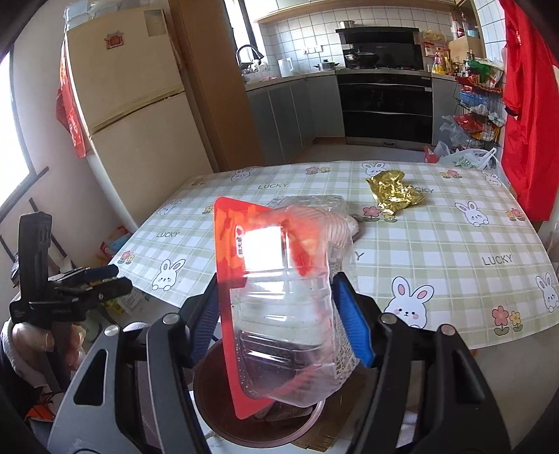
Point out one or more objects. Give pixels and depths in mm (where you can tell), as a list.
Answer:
- bin [216, 419]
- fridge [129, 104]: 571 mm
- red backing card [227, 250]: 109 mm

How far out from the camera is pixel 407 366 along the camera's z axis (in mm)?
47

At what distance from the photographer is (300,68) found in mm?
2185

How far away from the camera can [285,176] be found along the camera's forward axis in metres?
0.676

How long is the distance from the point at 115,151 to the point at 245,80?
71.95 inches

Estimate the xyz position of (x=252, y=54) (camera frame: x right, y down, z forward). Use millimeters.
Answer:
(-296, -1804, 1754)

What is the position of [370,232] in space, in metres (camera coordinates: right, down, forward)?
(0.181, 0.017, 0.406)

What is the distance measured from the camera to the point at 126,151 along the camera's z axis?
2.052 feet

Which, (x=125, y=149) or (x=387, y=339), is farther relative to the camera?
(x=125, y=149)

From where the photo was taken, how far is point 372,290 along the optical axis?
30.6 cm

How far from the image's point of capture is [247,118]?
1.093 metres

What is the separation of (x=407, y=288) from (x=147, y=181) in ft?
2.944

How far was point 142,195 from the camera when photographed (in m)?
0.725

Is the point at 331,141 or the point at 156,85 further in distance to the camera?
the point at 331,141

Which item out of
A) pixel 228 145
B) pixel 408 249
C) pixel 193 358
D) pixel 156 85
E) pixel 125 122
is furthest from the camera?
pixel 228 145

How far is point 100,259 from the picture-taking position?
1002mm

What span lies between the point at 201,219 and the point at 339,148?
5.921ft

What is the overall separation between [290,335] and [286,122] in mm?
1769
